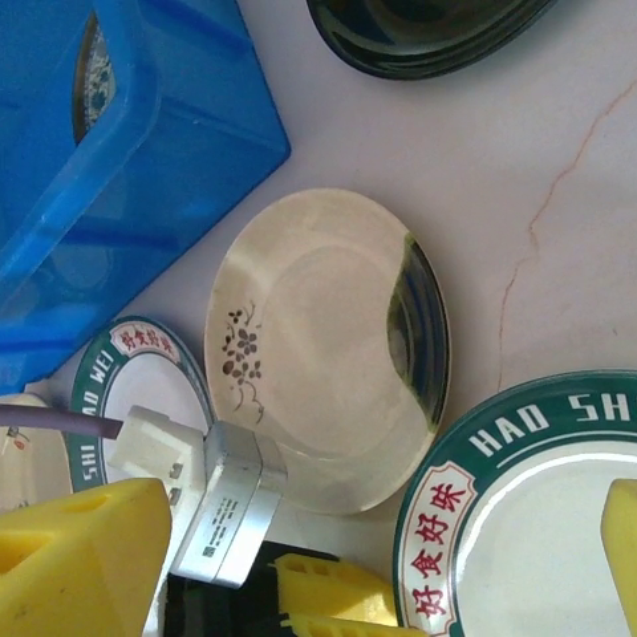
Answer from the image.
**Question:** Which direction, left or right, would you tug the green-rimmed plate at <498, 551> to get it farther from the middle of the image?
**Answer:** right

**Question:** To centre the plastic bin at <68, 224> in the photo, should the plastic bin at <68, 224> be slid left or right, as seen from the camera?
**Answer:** right

